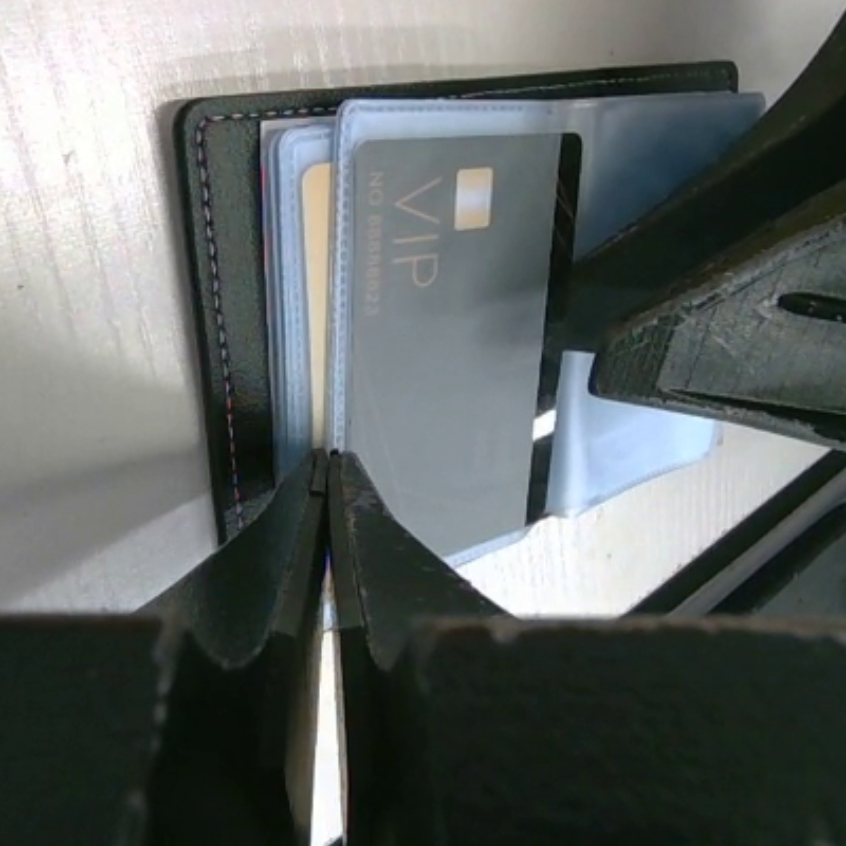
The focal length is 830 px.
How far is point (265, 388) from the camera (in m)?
0.141
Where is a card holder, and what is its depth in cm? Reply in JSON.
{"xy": [216, 127], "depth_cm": 12.7}
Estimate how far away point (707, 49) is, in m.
0.210
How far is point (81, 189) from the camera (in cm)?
12.1
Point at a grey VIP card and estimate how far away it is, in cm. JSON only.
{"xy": [451, 216], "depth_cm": 14.9}
